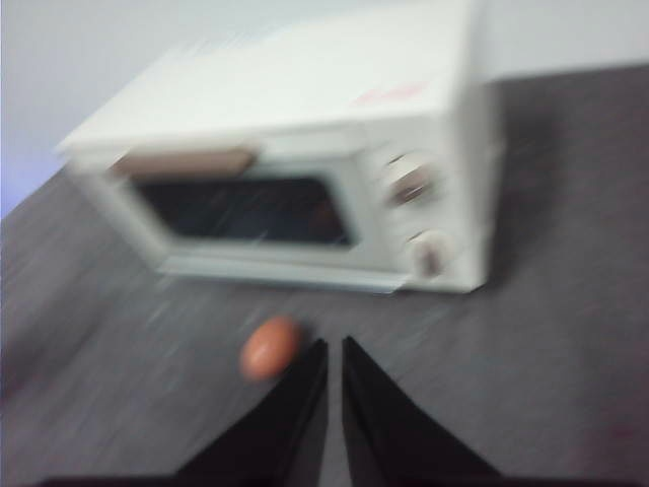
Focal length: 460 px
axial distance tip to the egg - 229 millimetres
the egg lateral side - left
